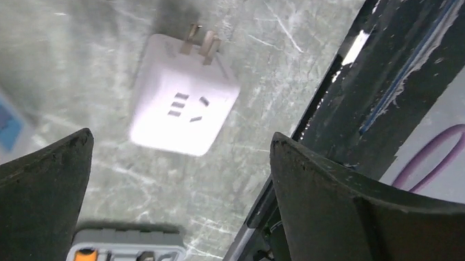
how far left or right do the fingers have to go to be in line with the white cube adapter seen at (187, 85)
I need it in cm. Reply in plain English.
Answer: I'd say 0.2 cm right.
What is the forward (approach-axis) distance from the jaw tips to the white cube adapter seen at (187, 85)? I need it in cm. Reply in plain English.
Answer: The white cube adapter seen at (187, 85): 3.3 cm.
